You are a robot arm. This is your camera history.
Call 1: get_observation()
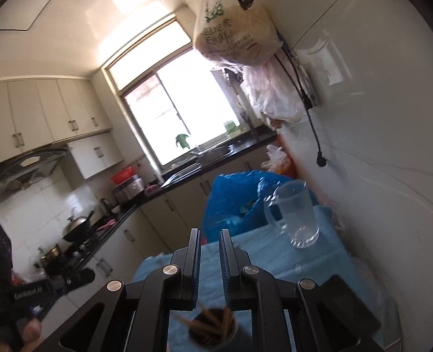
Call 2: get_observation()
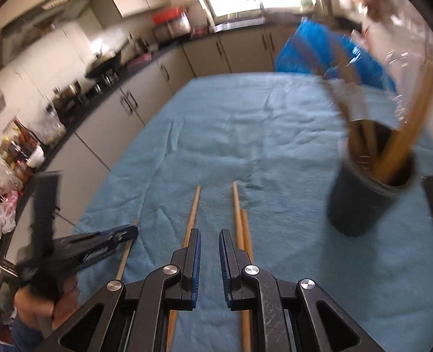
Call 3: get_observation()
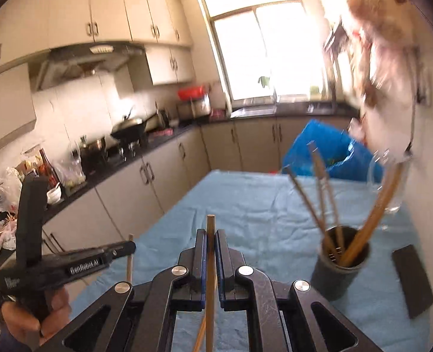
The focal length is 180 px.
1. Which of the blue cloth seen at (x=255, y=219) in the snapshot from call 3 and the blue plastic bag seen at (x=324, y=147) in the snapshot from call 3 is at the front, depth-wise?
The blue cloth
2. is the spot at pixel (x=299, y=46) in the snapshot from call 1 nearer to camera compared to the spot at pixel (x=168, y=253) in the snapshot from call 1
Yes
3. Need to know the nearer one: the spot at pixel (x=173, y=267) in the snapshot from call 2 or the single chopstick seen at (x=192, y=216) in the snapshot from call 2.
The spot at pixel (x=173, y=267) in the snapshot from call 2
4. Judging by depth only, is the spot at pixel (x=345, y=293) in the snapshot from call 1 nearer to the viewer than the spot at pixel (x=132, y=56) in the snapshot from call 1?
Yes
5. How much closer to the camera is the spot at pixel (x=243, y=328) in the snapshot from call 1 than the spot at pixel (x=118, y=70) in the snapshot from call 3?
113.5 centimetres
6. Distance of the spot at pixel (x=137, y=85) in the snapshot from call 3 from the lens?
155.2 centimetres
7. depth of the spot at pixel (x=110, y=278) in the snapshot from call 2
19.9 centimetres
